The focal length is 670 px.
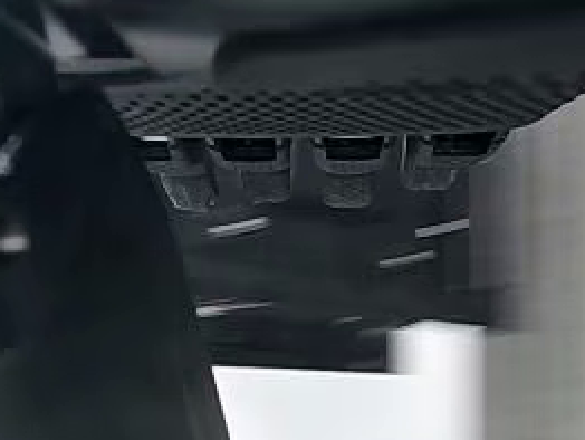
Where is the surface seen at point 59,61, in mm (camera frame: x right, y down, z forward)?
(-20, -13, 61)

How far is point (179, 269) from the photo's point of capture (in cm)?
6.3

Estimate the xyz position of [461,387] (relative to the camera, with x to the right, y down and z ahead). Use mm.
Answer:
(197, 196, 771)

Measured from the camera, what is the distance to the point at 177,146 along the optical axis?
106mm

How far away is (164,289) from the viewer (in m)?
0.060

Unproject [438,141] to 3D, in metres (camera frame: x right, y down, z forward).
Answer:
(0.022, -0.012, 0.105)

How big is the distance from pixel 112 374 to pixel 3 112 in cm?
2.2

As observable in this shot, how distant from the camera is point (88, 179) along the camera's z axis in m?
0.055

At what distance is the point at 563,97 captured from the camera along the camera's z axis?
0.284 feet

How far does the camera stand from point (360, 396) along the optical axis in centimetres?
67.9

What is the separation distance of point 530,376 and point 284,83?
783mm

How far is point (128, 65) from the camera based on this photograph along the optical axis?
2.42 inches

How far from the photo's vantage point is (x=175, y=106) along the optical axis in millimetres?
81

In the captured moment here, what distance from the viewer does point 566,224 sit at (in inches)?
30.48

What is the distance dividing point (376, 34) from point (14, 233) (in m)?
0.033
